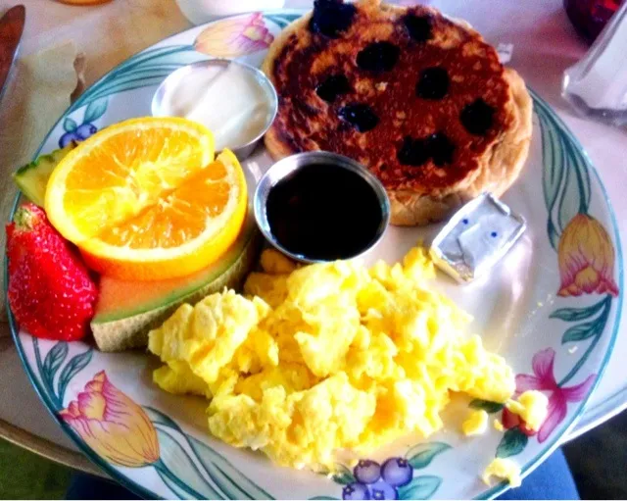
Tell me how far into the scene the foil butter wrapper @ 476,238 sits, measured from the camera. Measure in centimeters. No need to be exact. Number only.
42
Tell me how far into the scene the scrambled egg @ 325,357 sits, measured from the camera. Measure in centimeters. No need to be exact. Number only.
37
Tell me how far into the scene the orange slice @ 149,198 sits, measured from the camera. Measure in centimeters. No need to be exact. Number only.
41
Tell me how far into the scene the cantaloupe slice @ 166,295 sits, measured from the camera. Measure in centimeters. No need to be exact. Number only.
39
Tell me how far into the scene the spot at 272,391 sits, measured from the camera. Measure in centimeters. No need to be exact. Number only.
36
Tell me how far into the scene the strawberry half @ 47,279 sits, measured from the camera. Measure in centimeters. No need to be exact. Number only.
38
